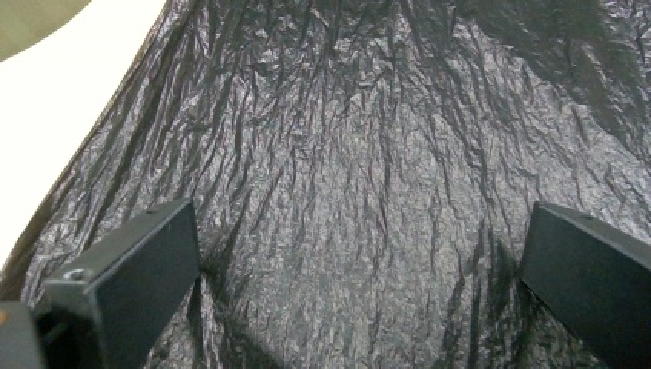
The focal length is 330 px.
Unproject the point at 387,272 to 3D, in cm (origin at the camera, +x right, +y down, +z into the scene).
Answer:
(1.9, 2.7, 10.3)

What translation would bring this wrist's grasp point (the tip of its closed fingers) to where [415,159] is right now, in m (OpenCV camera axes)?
(0.023, -0.016, 0.006)

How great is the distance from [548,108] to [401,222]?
2.97 inches

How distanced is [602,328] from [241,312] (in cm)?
8.5

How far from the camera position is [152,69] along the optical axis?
13.2 centimetres

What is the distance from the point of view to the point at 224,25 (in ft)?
0.48

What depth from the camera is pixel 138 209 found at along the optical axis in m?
0.09

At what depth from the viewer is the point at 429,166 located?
117mm

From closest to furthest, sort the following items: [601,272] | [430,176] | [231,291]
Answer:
[601,272] → [231,291] → [430,176]

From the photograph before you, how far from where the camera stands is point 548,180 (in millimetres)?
112

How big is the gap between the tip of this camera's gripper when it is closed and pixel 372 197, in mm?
7

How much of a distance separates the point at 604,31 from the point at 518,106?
0.06 metres

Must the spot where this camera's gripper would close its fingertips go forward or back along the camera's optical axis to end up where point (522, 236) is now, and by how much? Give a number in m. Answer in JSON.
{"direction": "back", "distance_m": 0.022}

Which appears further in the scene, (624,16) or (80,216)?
(624,16)

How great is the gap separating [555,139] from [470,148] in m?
0.03

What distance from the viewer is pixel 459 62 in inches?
5.41

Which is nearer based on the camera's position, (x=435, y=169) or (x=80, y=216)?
(x=80, y=216)

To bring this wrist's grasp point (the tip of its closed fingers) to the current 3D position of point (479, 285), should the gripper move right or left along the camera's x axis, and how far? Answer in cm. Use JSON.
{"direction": "right", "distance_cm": 3.5}

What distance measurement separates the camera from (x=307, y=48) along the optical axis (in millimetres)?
141

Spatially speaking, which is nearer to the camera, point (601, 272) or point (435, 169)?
point (601, 272)

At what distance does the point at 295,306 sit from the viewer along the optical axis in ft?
0.33

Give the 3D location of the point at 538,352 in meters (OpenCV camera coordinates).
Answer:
(0.050, 0.040, 0.078)

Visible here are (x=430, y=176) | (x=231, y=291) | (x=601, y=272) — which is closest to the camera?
(x=601, y=272)

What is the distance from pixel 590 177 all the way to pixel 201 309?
13.0cm

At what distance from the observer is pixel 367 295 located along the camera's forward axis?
10.0 cm

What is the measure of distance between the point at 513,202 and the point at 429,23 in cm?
8.7

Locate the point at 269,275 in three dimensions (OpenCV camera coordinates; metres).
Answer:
(-0.017, 0.028, 0.102)
